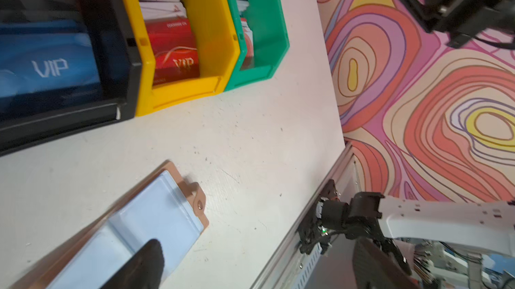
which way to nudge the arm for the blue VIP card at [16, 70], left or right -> left
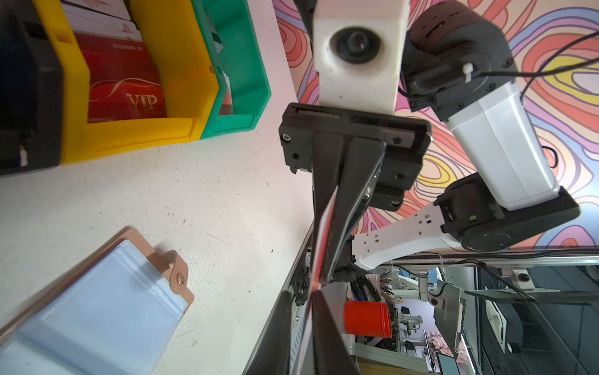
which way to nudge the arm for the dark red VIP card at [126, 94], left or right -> left
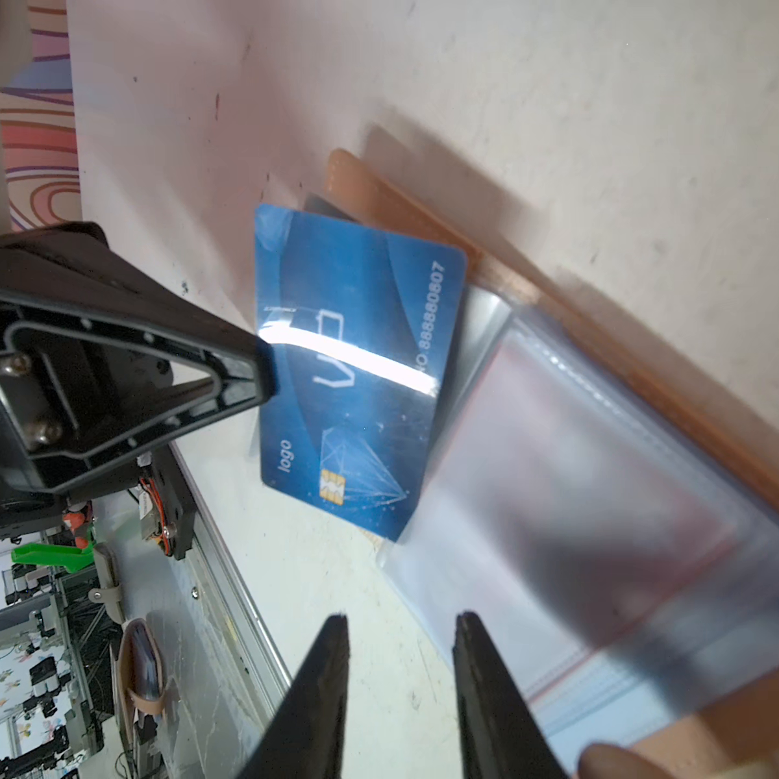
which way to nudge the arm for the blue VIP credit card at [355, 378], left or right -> left
